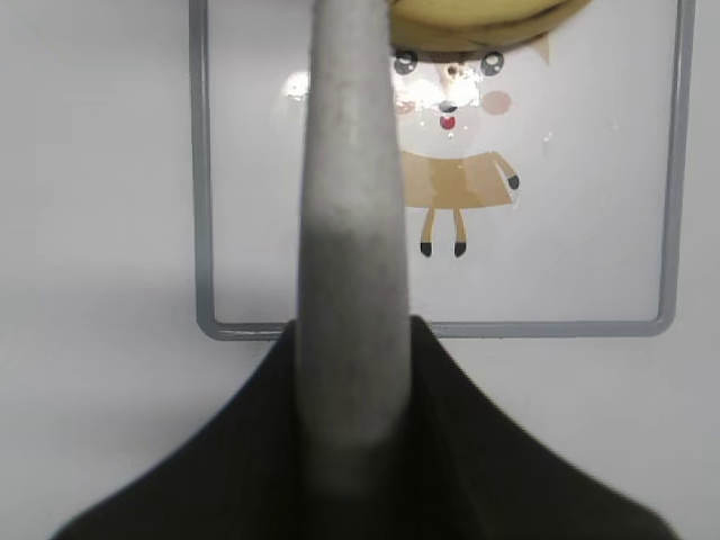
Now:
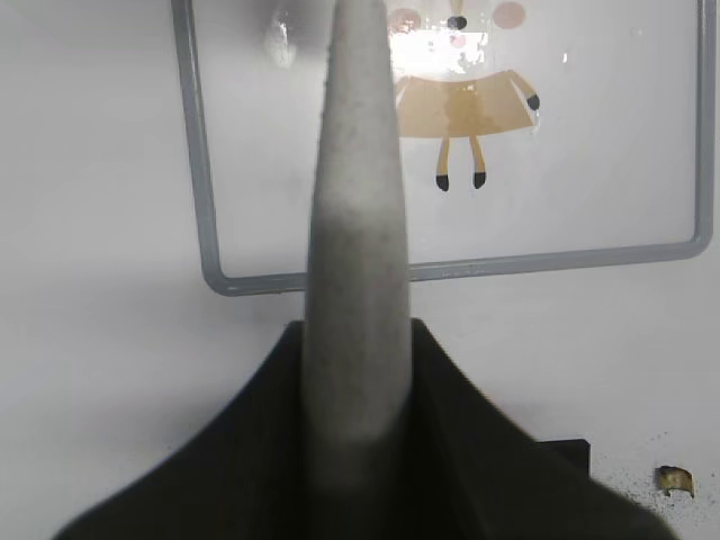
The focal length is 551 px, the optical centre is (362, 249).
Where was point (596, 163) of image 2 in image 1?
[569, 242]
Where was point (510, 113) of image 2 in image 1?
[491, 190]
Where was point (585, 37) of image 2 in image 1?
[565, 128]
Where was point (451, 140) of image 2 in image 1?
[436, 211]
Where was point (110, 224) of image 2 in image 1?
[116, 264]
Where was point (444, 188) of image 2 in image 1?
[427, 254]
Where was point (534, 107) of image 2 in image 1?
[514, 187]
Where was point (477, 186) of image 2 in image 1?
[457, 255]
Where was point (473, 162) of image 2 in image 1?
[455, 233]
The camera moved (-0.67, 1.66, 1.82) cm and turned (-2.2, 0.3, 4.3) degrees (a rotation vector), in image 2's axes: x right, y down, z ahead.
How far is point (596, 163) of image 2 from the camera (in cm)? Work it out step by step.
In image 1: (569, 242)
Lens distortion: small
With the camera's turn undone = (569, 242) rotated by (2.2, -0.3, -4.3) degrees = (564, 205)
Shift in y = 205 − 163 = 42 px
Pixels from centre = 205 − 249 = -44 px
Depth = (focal length × move down − pixels from centre × move ahead) ÷ shift = (551 × 1.66 − (-44) × 1.82) ÷ 42 = (914.66 − (-80.08)) ÷ 42 = 994.74 ÷ 42 = 23.7 cm
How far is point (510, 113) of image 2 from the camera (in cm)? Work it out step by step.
In image 1: (491, 190)
Lens distortion: small
With the camera's turn undone = (491, 190) rotated by (2.2, -0.3, -4.3) degrees = (483, 159)
Shift in y = 159 − 113 = 46 px
Pixels from centre = 159 − 249 = -90 px
Depth = (focal length × move down − pixels from centre × move ahead) ÷ shift = (551 × 1.66 − (-90) × 1.82) ÷ 46 = (914.66 − (-163.8)) ÷ 46 = 1078.46 ÷ 46 = 23.4 cm
